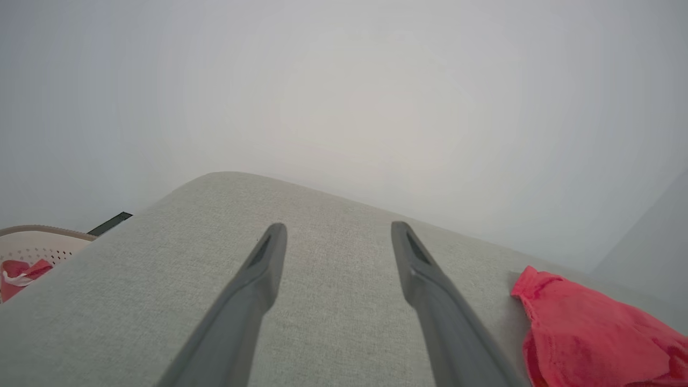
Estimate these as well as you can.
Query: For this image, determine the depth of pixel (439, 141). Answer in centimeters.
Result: ~59.7cm
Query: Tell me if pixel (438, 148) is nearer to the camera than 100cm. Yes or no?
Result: yes
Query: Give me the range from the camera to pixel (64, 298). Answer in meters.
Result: ~0.211m
